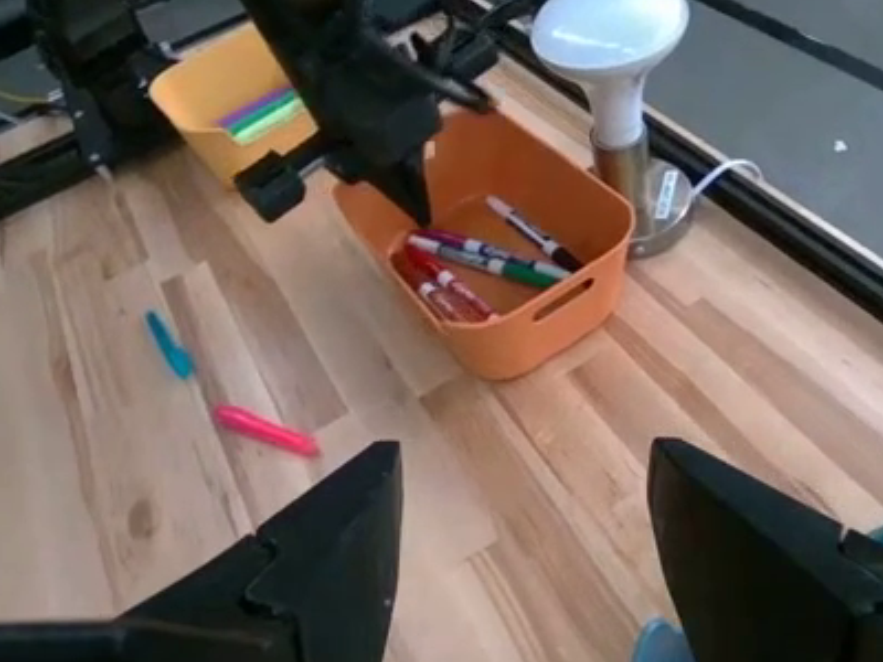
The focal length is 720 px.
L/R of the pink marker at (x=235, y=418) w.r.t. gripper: Left.
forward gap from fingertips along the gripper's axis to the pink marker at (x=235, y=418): 35.6 cm.
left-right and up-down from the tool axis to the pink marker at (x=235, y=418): Left 17.4 cm / down 16.9 cm.
